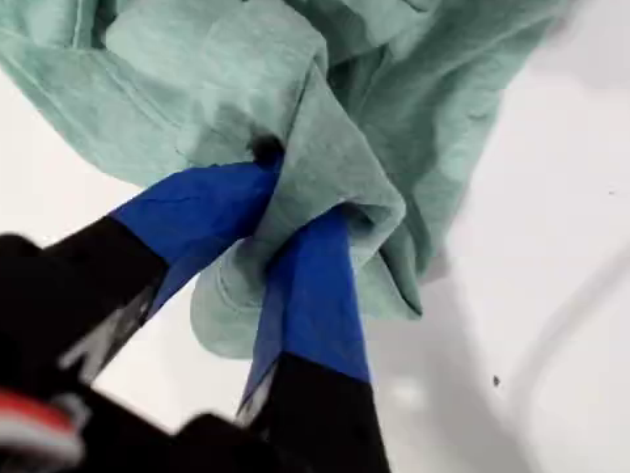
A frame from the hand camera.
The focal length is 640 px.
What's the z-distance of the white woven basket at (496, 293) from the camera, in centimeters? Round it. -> no white woven basket visible
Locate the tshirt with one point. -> (427, 7)
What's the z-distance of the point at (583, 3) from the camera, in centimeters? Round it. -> 18 centimeters
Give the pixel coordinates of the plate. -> not in frame
